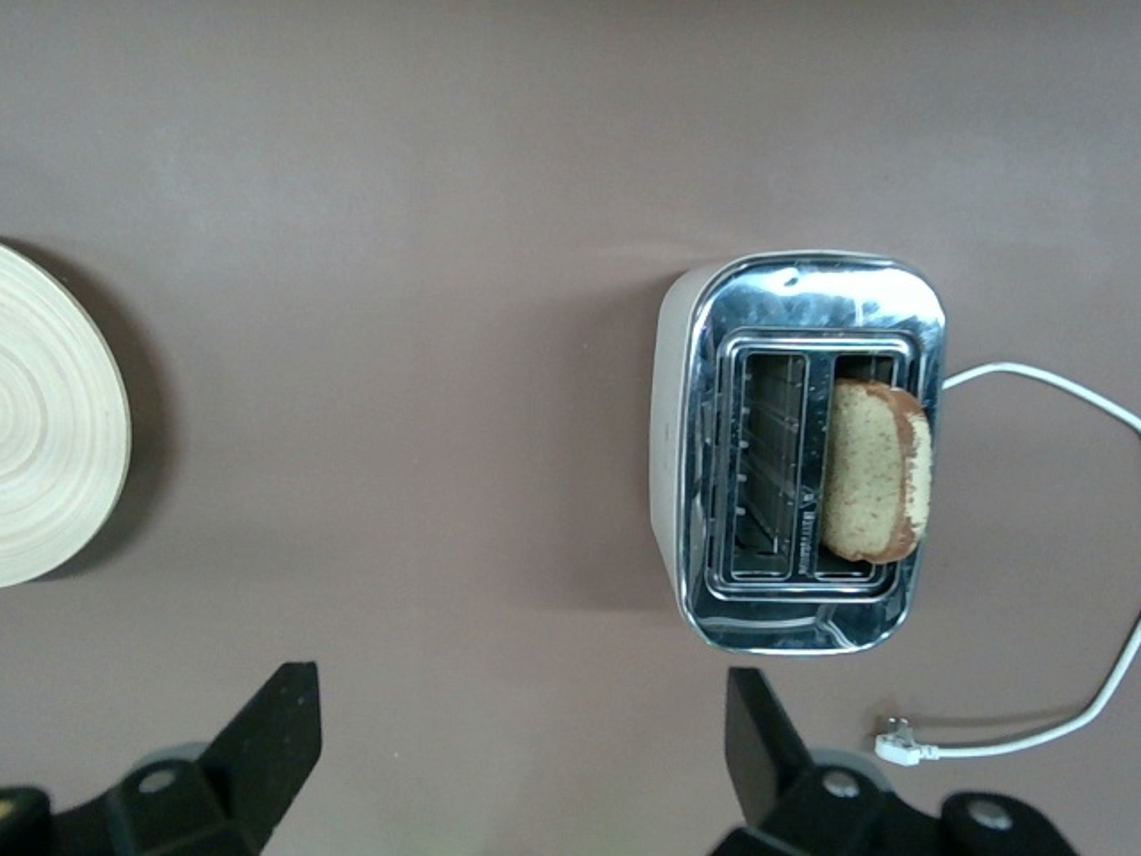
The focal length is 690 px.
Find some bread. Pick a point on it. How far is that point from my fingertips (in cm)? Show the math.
Where the fingertips would meet: pixel (529, 682), depth ~ 16.4 cm
Bread: pixel (878, 464), depth ~ 38.6 cm
Forward = object depth - fingertip depth = 38.6 - 16.4 = 22.2 cm
Right of the fingertips ~ 18.1 cm
Down from the fingertips ~ -4.1 cm
Straight-line distance = sqrt(forward**2 + right**2 + down**2) = sqrt(22.2**2 + 18.1**2 + (-4.1)**2) = 28.9 cm
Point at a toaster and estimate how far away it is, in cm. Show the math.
Pixel: (758, 330)
Edges: (781, 652), (804, 251)
Apparent span = sqrt((804 - 781)**2 + (652 - 251)**2) = 402 px
Actual span ~ 24.5 cm
Depth = focal length * actual span / apparent span = 690 * 24.5 / 402 = 42.1 cm
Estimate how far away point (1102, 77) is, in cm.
53.6
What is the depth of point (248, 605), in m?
0.619
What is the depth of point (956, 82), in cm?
53.6
